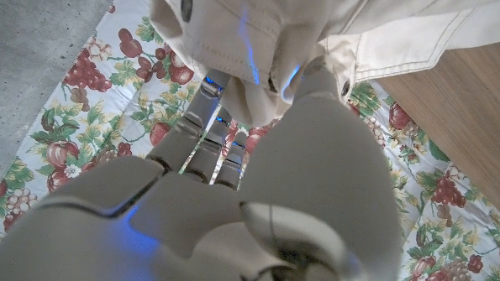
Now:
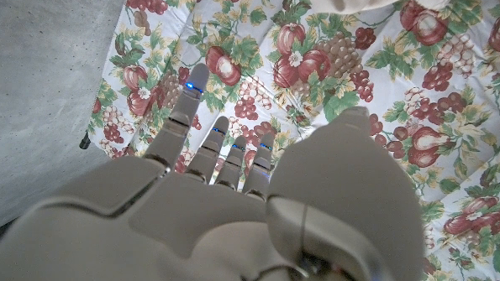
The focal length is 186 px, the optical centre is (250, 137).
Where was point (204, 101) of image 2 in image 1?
hidden
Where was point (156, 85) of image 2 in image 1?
[90, 162]
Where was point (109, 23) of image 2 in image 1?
[42, 96]
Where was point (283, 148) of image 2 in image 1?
hidden
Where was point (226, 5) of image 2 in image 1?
[174, 86]
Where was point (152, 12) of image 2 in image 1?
[93, 89]
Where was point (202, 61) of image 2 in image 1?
[146, 137]
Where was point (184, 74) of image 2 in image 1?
[124, 149]
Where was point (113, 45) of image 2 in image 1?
[38, 121]
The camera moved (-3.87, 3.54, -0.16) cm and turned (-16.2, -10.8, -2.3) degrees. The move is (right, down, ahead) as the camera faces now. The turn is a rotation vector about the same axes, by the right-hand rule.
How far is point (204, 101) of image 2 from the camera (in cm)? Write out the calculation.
Match in image 1: hidden, so can't triangulate
Estimated depth ≈ 47.5 cm
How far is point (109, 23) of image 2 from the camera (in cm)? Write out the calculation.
Match in image 1: (42, 96)
Lens distortion: small, but non-square pixels can throw off triangulation
Estimated depth ≈ 50.3 cm
